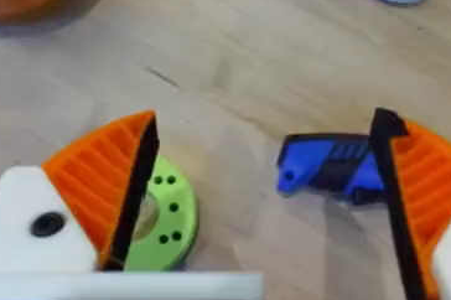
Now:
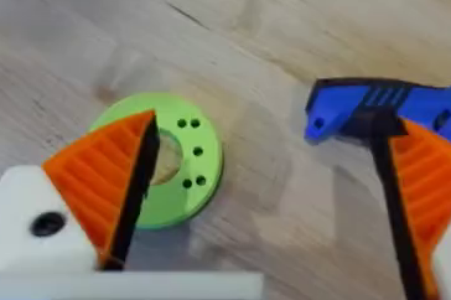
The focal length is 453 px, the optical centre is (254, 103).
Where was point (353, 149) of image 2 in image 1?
[323, 201]
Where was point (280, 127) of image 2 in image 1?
[253, 182]
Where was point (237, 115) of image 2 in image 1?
[211, 172]
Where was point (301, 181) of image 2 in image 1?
[274, 234]
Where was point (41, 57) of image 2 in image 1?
[22, 119]
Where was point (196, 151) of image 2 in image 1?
[172, 207]
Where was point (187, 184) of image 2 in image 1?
[163, 239]
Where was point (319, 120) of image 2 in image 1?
[290, 173]
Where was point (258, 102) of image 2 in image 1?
[231, 158]
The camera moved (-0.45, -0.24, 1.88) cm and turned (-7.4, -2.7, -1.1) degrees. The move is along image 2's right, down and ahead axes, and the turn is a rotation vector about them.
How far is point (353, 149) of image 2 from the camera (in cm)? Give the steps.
Same point in image 1: (323, 201)
Lens distortion: small
With the camera's turn undone = (323, 201) rotated by (7.4, 2.7, 1.1) degrees = (342, 143)
Disparity in x = 342 − 353 = -11 px
Pixels from centre = 342 − 254 = 88 px
Depth = (focal length × move right − pixels from centre × move ahead) / disparity = (453 × (-0.45) − 88 × 1.88) / (-11) = (-203.85 − 165.44) / (-11) = -369.29 / (-11) = 33.6 cm
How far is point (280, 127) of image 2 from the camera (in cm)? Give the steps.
Same point in image 1: (253, 182)
Lens distortion: small
With the camera's turn undone = (253, 182) rotated by (7.4, 2.7, 1.1) degrees = (273, 123)
Disparity in x = 273 − 280 = -7 px, too small to triangulate
Depth ≈ 32.8 cm
